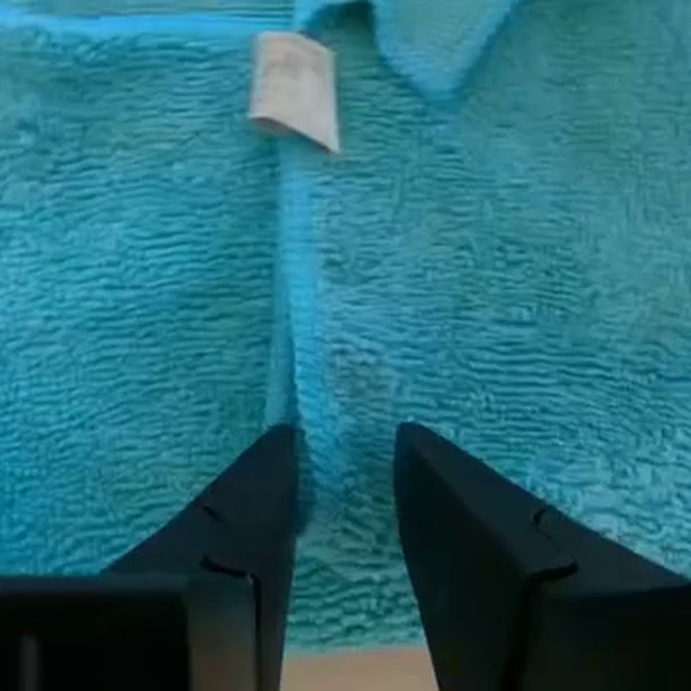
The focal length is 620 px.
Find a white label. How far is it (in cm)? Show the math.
Position in the image: (294, 91)
Edge pixels: (250, 93), (334, 93)
Span in pixels = 334 - 250 = 84 px
True span ≈ 1.8 cm
Depth = focal length * true span / span in pixels = 620 * 1.8 / 84 = 13.3 cm
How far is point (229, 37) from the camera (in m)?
0.130
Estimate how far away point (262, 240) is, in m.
0.126
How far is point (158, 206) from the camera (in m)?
0.125
